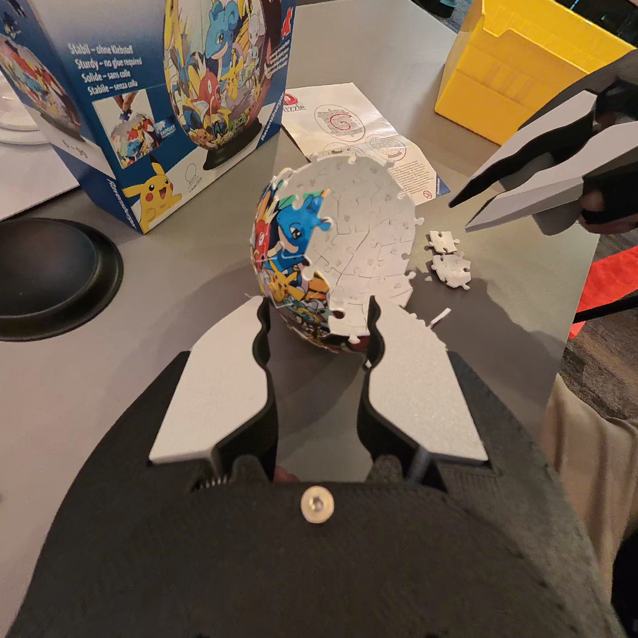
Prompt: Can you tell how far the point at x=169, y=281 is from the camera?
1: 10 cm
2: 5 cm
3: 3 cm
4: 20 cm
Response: 4

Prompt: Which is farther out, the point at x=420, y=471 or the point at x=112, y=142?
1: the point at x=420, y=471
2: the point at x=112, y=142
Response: 2

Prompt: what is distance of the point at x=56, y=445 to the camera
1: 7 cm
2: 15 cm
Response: 2

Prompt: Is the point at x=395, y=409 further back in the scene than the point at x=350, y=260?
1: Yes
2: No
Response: 2

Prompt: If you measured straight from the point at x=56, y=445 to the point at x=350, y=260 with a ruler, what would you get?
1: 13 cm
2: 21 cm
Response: 2

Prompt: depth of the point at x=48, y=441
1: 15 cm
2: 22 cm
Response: 1

